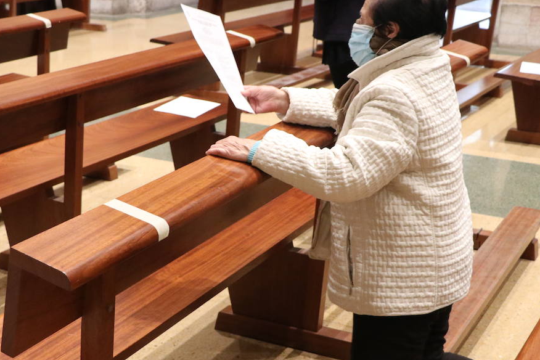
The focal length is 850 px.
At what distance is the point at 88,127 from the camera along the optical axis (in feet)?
12.5

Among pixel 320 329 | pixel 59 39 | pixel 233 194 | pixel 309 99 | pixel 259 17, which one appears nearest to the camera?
pixel 233 194

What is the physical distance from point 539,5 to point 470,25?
4.40 feet

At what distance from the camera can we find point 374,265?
196cm

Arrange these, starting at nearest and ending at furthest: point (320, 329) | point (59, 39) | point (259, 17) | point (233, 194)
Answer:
point (233, 194) → point (320, 329) → point (59, 39) → point (259, 17)

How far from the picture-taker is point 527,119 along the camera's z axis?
5.47 meters

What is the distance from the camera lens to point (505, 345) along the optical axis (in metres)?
2.89

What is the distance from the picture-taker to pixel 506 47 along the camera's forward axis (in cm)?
831

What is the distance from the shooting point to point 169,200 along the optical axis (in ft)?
5.38

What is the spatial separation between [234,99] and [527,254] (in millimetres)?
2081

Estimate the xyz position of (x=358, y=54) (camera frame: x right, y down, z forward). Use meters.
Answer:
(0.21, -0.30, 2.02)

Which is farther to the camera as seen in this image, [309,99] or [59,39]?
[59,39]

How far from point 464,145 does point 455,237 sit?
337cm

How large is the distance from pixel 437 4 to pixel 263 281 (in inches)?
49.2

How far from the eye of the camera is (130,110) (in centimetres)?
585

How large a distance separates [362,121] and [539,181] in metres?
3.05

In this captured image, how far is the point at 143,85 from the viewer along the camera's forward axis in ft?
9.90

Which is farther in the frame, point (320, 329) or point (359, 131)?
point (320, 329)

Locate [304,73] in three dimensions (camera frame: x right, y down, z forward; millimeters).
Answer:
(266, -830, 6681)

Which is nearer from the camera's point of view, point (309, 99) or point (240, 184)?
point (240, 184)

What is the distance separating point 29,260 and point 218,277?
1026mm

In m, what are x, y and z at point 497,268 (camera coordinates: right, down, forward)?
(0.84, 0.33, 3.19)

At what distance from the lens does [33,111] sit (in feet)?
8.51
